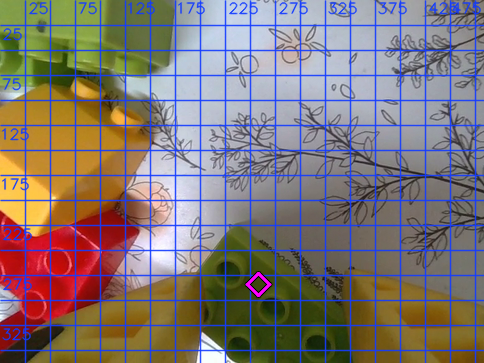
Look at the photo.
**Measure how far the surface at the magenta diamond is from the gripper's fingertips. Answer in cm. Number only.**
0.5

